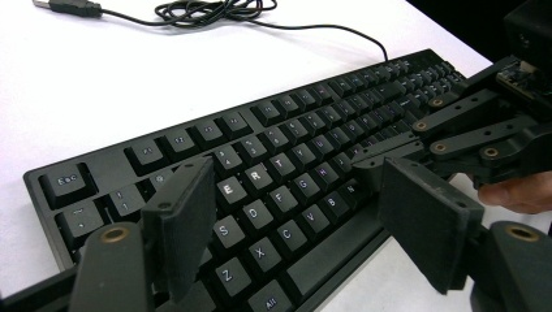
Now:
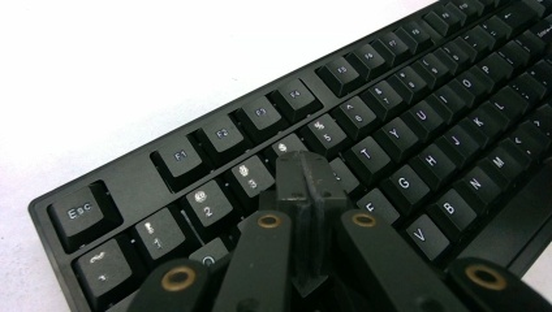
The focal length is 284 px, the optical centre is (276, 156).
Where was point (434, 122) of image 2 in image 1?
[327, 149]
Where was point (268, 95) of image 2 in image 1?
[215, 120]
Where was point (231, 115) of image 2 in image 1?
[187, 129]
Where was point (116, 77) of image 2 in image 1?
[97, 97]
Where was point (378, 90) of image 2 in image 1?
[292, 125]
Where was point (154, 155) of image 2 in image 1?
[127, 150]
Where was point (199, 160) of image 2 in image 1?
[161, 155]
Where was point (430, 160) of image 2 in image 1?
[322, 172]
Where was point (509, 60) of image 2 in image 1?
[380, 117]
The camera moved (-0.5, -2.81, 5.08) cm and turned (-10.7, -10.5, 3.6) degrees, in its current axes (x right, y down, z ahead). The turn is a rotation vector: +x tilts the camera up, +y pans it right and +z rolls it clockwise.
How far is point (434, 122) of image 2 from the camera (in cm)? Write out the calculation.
Match in image 1: (327, 149)
Lens distortion: small
Without the rotation = (327, 149) rotated by (10.7, 10.5, -3.6) degrees = (383, 88)
Disparity in x = 383 - 434 = -51 px
Pixels from centre = 383 - 276 = 107 px
Depth = (focal length · move right - pixels from centre · move ahead) / disparity = (284 · (-0.5) - 107 · 5.08) / (-51) = (-142 - 543.56) / (-51) = -685.56 / (-51) = 13.4 cm
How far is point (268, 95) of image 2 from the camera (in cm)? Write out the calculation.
Match in image 1: (215, 120)
Lens distortion: small
Without the rotation = (215, 120) rotated by (10.7, 10.5, -3.6) degrees = (263, 68)
Disparity in y = 68 - 95 = -27 px
Pixels from centre = 68 - 156 = -88 px
Depth = (focal length · move down - pixels from centre · move ahead) / disparity = (284 · (-2.81) - (-88) · 5.08) / (-27) = (-798.04 - (-447.04)) / (-27) = -351 / (-27) = 13.0 cm
